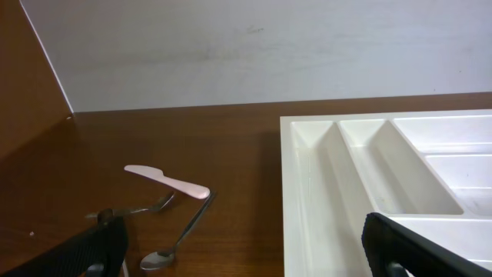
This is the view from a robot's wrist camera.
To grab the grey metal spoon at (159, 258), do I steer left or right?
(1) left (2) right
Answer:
1
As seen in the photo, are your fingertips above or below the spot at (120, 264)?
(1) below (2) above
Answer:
2
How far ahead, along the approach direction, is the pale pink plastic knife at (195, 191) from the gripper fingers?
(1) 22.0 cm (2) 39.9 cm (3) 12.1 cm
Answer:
1
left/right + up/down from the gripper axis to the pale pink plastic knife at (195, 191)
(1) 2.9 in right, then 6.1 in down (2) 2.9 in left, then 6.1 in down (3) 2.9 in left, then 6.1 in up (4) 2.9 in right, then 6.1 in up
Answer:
2
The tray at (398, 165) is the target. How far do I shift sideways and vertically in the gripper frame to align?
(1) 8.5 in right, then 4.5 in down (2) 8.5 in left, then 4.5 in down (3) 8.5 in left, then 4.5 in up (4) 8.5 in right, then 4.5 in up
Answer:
1
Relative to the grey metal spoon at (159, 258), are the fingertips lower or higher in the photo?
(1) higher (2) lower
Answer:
1
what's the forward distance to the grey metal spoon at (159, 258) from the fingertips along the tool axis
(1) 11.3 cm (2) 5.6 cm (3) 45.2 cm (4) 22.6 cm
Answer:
1
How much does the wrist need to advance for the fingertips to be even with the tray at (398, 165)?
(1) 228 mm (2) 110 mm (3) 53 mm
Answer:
1
